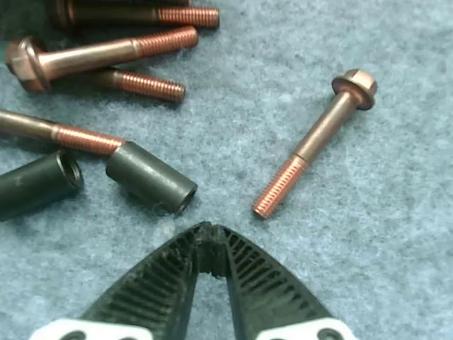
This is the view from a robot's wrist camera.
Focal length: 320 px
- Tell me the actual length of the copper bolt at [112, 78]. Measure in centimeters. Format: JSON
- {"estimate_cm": 4.3}
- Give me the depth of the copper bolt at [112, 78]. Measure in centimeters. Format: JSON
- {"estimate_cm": 13.8}
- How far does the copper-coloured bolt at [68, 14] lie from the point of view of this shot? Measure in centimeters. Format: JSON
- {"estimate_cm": 13.9}
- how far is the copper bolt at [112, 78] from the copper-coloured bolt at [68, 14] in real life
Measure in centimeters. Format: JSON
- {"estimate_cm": 3.4}
